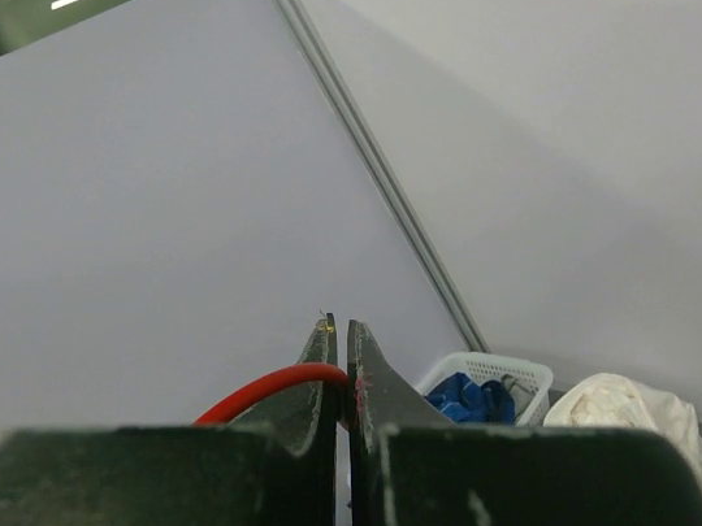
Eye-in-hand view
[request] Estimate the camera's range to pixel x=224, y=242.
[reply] It's 79.7 centimetres away.
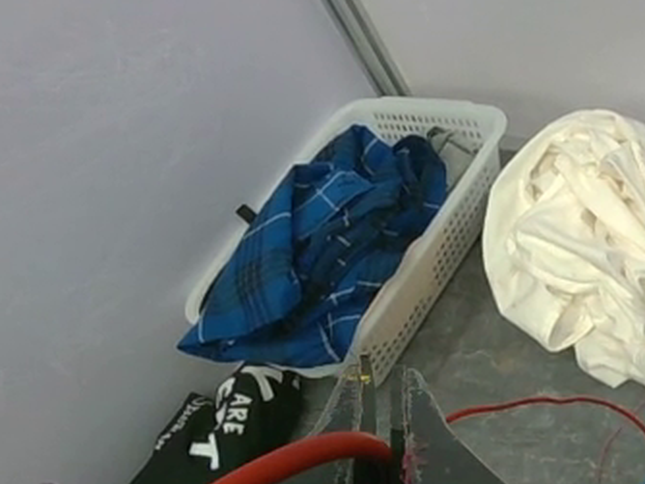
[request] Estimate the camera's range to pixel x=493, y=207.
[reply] It's 74.5 centimetres away.
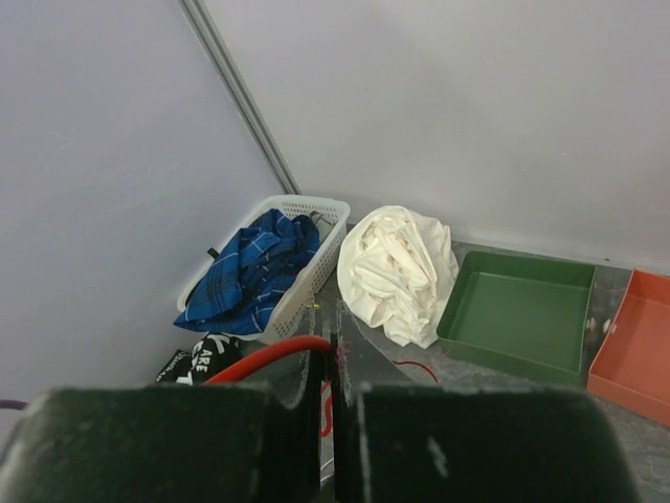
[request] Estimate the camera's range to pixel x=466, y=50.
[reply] It's 55.9 centimetres away.
